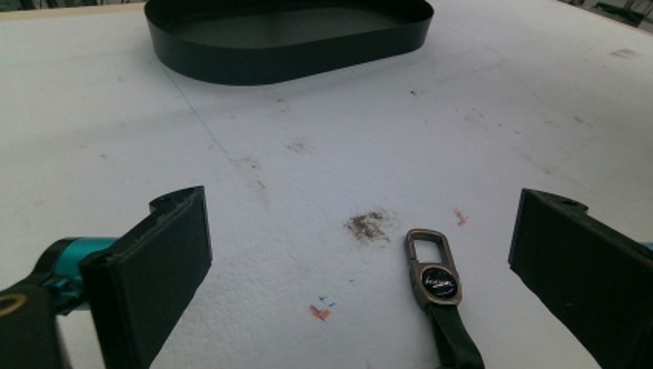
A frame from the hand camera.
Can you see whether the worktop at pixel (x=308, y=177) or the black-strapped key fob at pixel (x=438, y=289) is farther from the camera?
worktop
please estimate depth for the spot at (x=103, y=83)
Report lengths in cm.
24.3
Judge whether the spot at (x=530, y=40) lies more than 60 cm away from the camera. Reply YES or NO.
NO.
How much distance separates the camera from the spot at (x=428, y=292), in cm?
14.6
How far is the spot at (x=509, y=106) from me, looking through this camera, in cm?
29.0
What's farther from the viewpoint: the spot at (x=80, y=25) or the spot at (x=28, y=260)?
spot at (x=80, y=25)
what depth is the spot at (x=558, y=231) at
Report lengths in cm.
7.7
